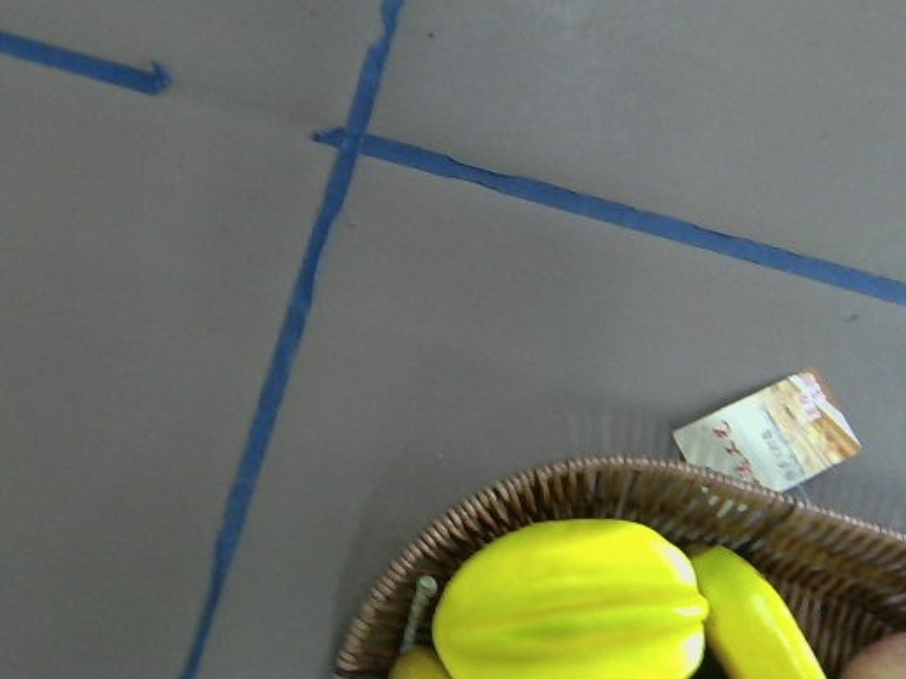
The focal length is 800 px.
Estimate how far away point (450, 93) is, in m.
0.370
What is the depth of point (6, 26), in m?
0.367
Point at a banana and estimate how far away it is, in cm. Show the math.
Location: (753, 634)
Edge pixels: (730, 678), (803, 637)
Apparent size = √((803 - 730)² + (678 - 637)²) = 84 px
True size ≈ 3.1 cm
Distance from the camera = focal length × true size / apparent size = 800 × 3.1 / 84 = 29.5 cm
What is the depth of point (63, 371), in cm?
36.1
